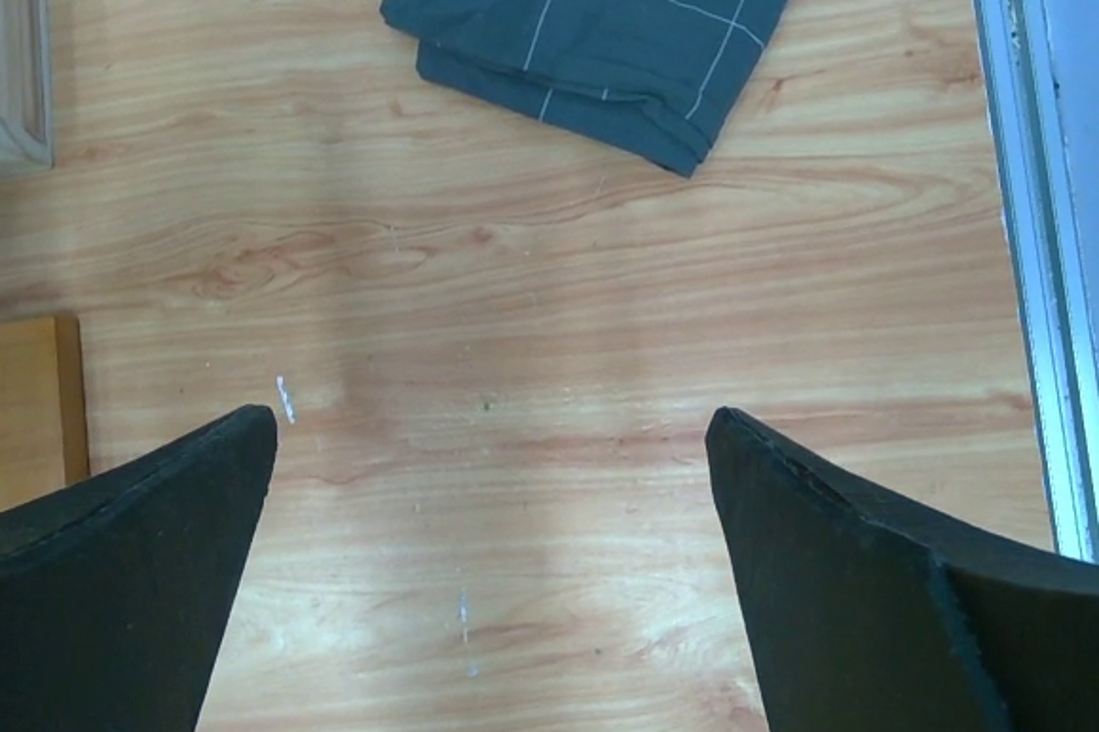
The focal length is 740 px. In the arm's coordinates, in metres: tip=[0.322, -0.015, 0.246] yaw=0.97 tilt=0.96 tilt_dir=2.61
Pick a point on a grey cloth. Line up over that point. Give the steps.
Grey cloth: at (608, 10)
Where the gripper would land: (549, 410)
Error right in the image ≈ 0.030 m
Error up in the image ≈ 0.193 m
Image right, in the arm's axes = (cos(yaw), sin(yaw)) = (cos(0.97), sin(0.97)) = (0.565, 0.825)
Image up, in the arm's axes = (-sin(yaw), cos(yaw)) = (-0.825, 0.565)
Move = error right * image right + error up * image up = 0.030 * (0.565, 0.825) + 0.193 * (-0.825, 0.565) = (-0.142, 0.134) m
Target = tip + move = (0.322, -0.015) + (-0.142, 0.134) = (0.180, 0.119) m
Length of the move = sqrt((-0.142)^2 + 0.134^2) = 0.195 m
Lined up before the move (within 0.02 m)? 0.195 >= 0.02, so no
